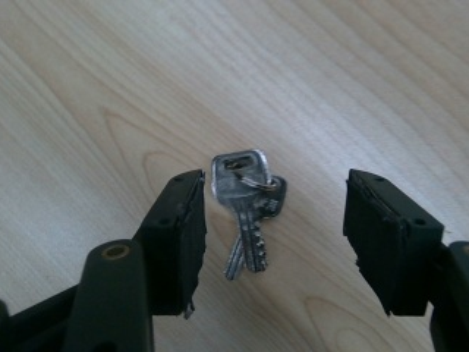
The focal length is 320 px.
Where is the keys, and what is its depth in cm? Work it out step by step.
Position in the image: (246, 213)
Edges: (243, 151), (262, 269)
Size in pixels = sqrt((262 - 243)**2 + (269 - 151)**2) = 120 px
True size ~ 5.3 cm
Depth = focal length * true size / size in pixels = 320 * 5.3 / 120 = 14.1 cm
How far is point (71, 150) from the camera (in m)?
0.152
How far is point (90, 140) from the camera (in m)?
0.152
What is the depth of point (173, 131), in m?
0.151
